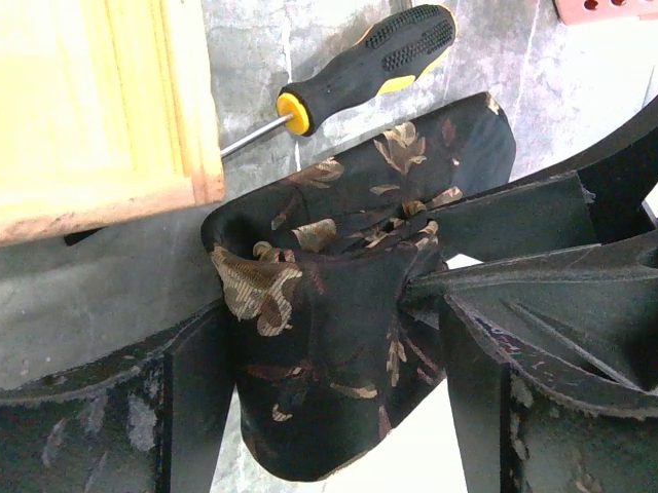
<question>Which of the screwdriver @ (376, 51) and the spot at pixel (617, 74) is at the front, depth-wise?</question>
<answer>The screwdriver @ (376, 51) is nearer.</answer>
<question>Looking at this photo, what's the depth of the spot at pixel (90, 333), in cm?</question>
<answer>Around 12.6 cm.</answer>
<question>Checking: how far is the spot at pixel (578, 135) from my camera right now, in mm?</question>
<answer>Its depth is about 342 mm.</answer>
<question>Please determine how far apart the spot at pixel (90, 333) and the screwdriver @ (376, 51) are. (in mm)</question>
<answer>Around 127 mm.</answer>
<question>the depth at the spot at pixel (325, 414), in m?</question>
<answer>0.128 m or so.</answer>
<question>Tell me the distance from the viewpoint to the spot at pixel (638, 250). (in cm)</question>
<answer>Its depth is about 11.6 cm.</answer>
